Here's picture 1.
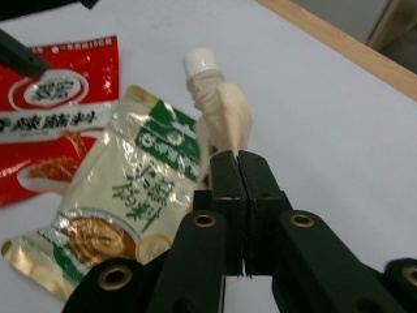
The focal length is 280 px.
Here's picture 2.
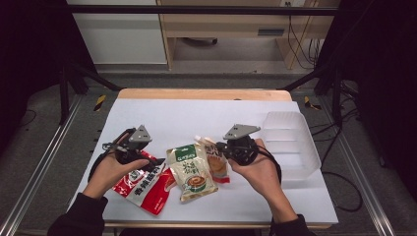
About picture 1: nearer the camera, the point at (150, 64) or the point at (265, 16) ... The point at (150, 64).
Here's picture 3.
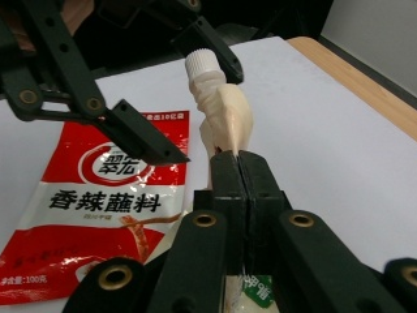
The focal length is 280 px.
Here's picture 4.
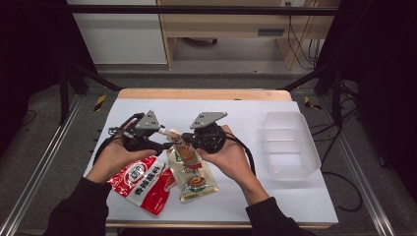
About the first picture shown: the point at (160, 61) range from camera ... 370 mm.
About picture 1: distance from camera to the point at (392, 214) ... 261 mm.
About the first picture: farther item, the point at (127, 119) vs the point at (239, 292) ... The point at (127, 119).
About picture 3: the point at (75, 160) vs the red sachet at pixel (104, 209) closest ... The red sachet at pixel (104, 209).
